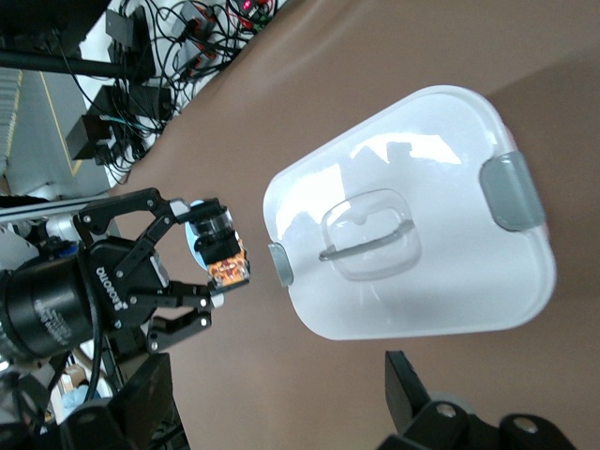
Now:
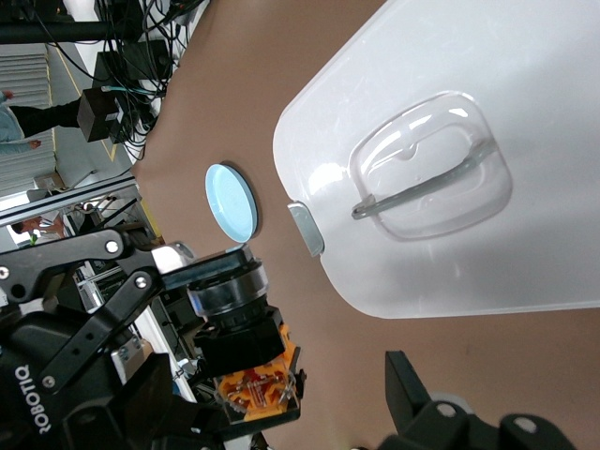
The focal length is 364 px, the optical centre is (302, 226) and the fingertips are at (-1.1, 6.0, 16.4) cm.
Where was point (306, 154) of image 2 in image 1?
[289, 209]
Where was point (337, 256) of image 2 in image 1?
[303, 288]
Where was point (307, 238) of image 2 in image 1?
[279, 272]
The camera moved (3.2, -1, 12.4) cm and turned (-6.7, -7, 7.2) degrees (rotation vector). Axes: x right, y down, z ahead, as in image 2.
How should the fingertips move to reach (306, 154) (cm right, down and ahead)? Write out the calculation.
In image 1: (289, 209)
Lens distortion: small
Without the rotation = (289, 209) rotated by (6.7, 7, -7.2) degrees = (329, 165)
Parallax in x = 329 - 306 = 23 px
Pixels from centre = 329 - 302 = 27 px
Depth = (focal length * move right - pixels from centre * move ahead) / parallax = (364 * 3.2 - 27 * 12.4) / 23 = (1164.8 - 334.8) / 23 = 830 / 23 = 36.1 cm
Right of the camera = (x - centre x) * depth / focal length = (306 - 302) * 36.1 / 364 = 0.4 cm
Down from the camera = (y - centre y) * depth / focal length = (154 - 226) * 36.1 / 364 = -7.1 cm
From the fingertips = (right, down, depth) - fingertips = (0.4, -7.1, 36.1) - (-1.1, 6.0, 16.4) = (1.5, -13.1, 19.7) cm
Between the fingers? no
